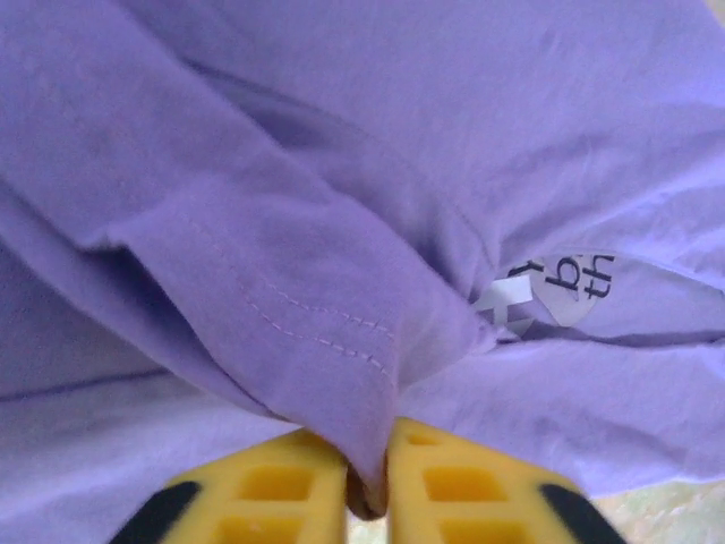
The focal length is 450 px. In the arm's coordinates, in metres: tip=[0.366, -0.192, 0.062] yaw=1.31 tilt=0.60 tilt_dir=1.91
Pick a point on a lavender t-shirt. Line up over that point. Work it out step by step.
Lavender t-shirt: pixel (340, 170)
Going straight down, the gripper lands at: (296, 346)
Offset right in the image ≈ 0.014 m
Offset up in the image ≈ 0.052 m
Image right, in the arm's axes = (cos(yaw), sin(yaw)) = (cos(1.31), sin(1.31)) = (0.258, 0.966)
Image up, in the arm's axes = (-sin(yaw), cos(yaw)) = (-0.966, 0.258)
Move = offset right × image right + offset up × image up = 0.014 × (0.258, 0.966) + 0.052 × (-0.966, 0.258) = (-0.047, 0.027) m
New position = tip + move = (0.366, -0.192) + (-0.047, 0.027) = (0.319, -0.165) m
Length of the move = √((-0.047)² + 0.027²) = 0.054 m
Lined up already (within 0.02 m)? 0.054 ≥ 0.02, so no
